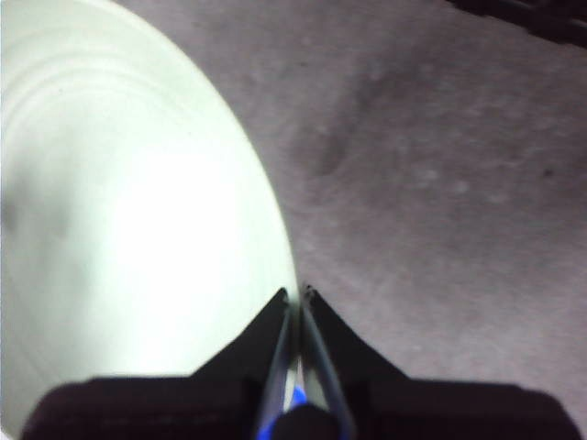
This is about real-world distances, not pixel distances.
How much is the distance from the spot at (215, 247) to the spot at (401, 247)? I get 19.1 cm.
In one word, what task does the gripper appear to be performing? Grasping
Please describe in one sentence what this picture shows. A dark gripper is positioned at the rim of a pale green plate above a mottled grey surface, with a small bright blue item visible near the jaws.
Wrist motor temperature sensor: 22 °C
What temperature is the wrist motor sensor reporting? 22 °C
Distance, the spot at (83, 244) to the pale green plate at pixel (120, 229)? About 2.3 cm.
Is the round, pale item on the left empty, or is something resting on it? The visible part of it appears to be empty.
Are the camera and the pale green plate at pixel (120, 229) less than 40 cm apart? Yes
